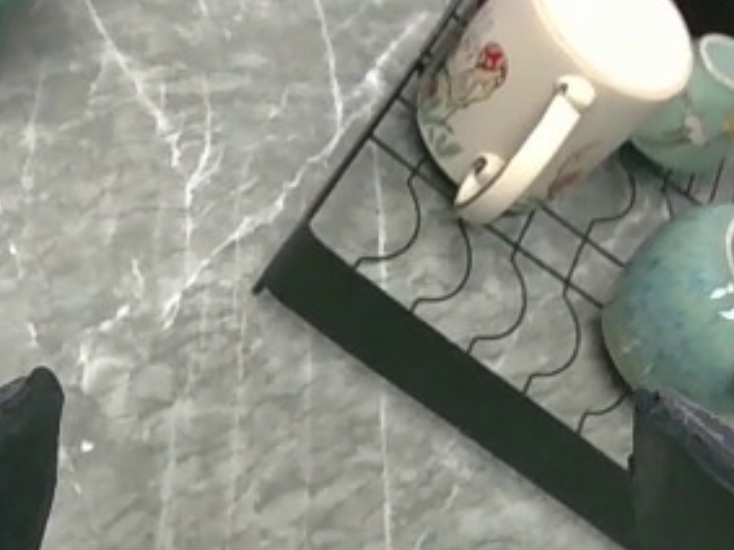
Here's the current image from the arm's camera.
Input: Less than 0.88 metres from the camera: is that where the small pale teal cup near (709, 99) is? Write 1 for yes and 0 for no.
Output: 1
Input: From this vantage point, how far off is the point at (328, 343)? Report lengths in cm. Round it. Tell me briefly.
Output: Seen from the camera, the point at (328, 343) lies at a depth of 50 centimetres.
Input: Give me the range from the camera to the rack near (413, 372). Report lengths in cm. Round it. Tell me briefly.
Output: Along the camera's viewing axis, the rack near (413, 372) is 46 centimetres out.
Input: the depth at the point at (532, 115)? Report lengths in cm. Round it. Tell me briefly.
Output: The distance from the camera to the point at (532, 115) is 50 centimetres.
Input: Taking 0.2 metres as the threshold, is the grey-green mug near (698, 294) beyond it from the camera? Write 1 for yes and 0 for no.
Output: 1
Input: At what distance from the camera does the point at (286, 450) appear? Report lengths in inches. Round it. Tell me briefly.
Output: The range from the camera to the point at (286, 450) is 18 inches.
